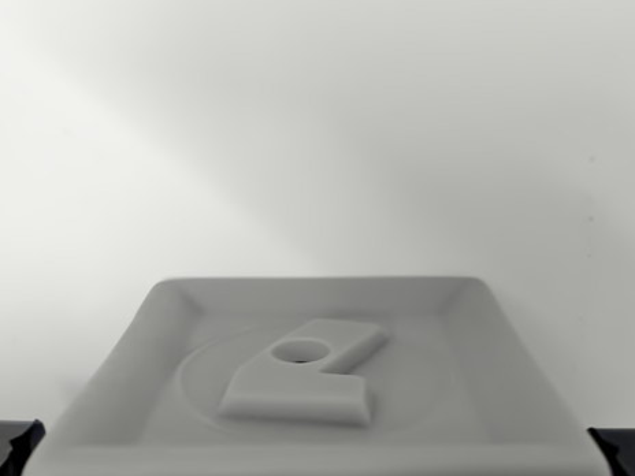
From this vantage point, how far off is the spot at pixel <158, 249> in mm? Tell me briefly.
I'd estimate 113 millimeters.
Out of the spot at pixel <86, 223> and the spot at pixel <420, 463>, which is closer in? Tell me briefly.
the spot at pixel <420, 463>
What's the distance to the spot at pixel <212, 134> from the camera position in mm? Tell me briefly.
Depth: 109 millimeters.
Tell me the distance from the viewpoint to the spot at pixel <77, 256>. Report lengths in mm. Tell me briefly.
I'd say 114 millimeters.
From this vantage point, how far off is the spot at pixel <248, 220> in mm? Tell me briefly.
Maybe 112 millimeters.
